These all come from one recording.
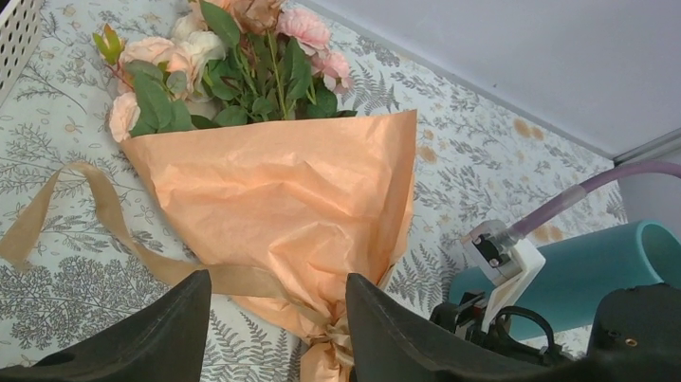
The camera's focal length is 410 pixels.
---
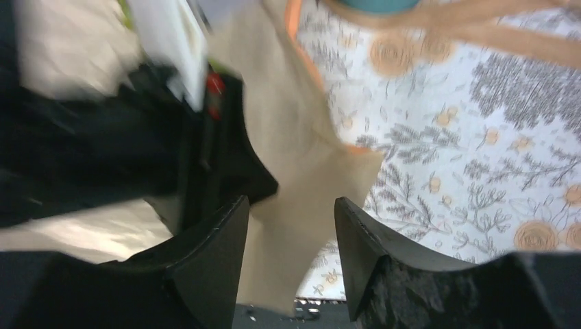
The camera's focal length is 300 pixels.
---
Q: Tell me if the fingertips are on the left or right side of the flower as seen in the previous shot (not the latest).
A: right
